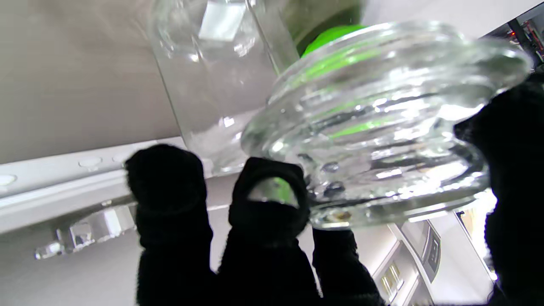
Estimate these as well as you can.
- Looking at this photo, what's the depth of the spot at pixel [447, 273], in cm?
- 84.1 centimetres
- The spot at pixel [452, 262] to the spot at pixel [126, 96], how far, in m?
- 1.177 metres
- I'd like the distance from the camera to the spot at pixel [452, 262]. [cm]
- 89.8 centimetres
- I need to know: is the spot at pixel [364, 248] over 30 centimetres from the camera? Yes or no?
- Yes
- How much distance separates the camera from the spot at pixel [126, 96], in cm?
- 28.5 centimetres
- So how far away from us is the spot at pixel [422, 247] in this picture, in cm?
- 82.7 centimetres
